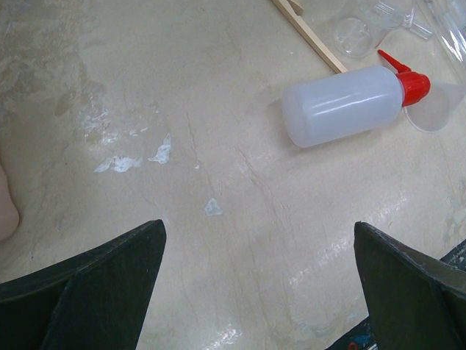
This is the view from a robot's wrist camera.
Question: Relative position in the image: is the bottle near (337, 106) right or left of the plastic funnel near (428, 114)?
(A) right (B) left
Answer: (B)

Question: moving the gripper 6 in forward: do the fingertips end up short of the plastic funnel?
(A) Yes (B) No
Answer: (A)

